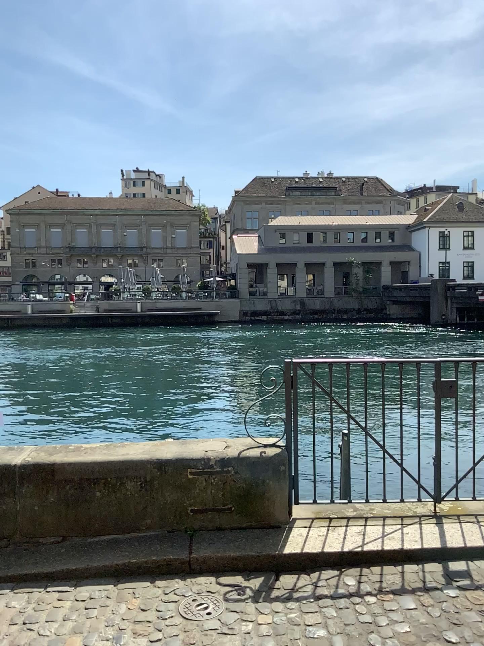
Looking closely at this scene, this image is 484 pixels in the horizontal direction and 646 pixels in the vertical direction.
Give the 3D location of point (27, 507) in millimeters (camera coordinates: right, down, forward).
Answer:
(-1345, 1161, 3354)

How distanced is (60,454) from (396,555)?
6.93 feet

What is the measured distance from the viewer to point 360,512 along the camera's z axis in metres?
3.60

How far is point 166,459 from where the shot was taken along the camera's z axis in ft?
11.2

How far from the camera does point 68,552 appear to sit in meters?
3.20

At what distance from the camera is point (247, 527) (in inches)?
134

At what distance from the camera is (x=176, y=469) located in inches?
134

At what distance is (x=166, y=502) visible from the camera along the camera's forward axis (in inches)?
134

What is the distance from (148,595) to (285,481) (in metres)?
1.09

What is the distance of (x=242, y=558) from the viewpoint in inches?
121

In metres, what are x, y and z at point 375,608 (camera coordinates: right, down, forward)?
(0.64, 1.39, 2.60)

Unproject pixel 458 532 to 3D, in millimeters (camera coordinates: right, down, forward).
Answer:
(1294, 1266, 3219)

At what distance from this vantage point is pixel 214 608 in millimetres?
2635

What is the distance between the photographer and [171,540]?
10.8 feet
